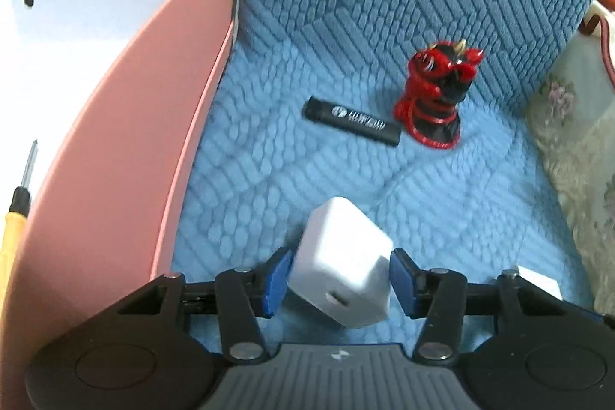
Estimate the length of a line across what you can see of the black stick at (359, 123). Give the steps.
Actual size ≈ 8.4 cm
Edge pixels: (303, 105), (400, 136)
Size in pixels = sqrt((400 - 303)^2 + (136 - 105)^2) = 102 px
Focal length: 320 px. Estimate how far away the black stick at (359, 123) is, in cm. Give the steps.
Depth = focal length * actual size / size in pixels = 320 * 8.4 / 102 = 26.4 cm
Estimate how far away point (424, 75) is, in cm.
25.3
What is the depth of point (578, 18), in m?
0.25
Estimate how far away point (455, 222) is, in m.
0.24
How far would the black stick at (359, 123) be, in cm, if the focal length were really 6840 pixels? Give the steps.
Depth = focal length * actual size / size in pixels = 6840 * 8.4 / 102 = 563.3 cm
